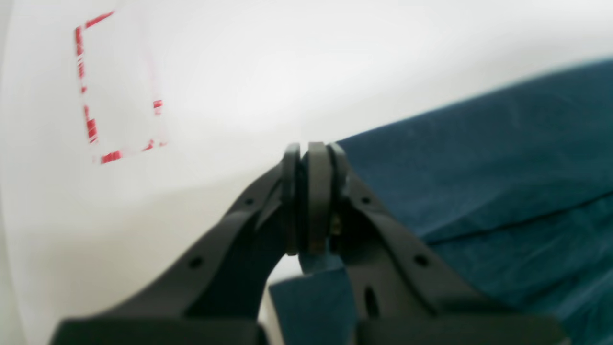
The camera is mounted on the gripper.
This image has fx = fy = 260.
camera to point (202, 168) distance pls
9.0 inches.
camera to point (130, 142) distance pls
9.5 inches.
camera to point (73, 289) distance pls
9.0 inches.
camera to point (129, 286) distance pls
8.8 inches.
camera to point (272, 61) distance pls
9.1 inches.
camera to point (172, 96) distance pls
9.4 inches.
